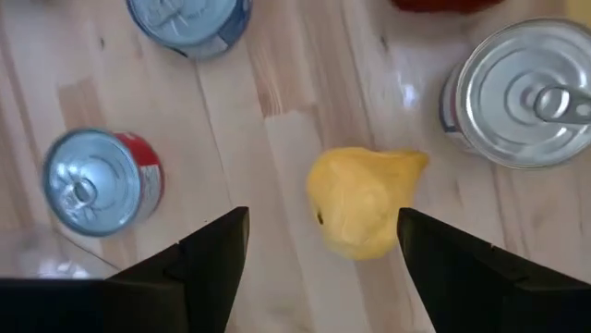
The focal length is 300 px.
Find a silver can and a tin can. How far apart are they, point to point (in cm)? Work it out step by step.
Silver can: pixel (512, 89), depth ≈ 17.7 cm
Tin can: pixel (103, 184), depth ≈ 23.0 cm
Difference across the image ≈ 28.4 cm
Depth difference = 23.0 - 17.7 = 5.3 cm
Distance = √(difference across the image² + depth difference²) = √(28.4² + 5.3²) = 28.9 cm
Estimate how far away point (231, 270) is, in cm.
8.6
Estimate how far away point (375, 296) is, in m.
0.237
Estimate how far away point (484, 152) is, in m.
0.177
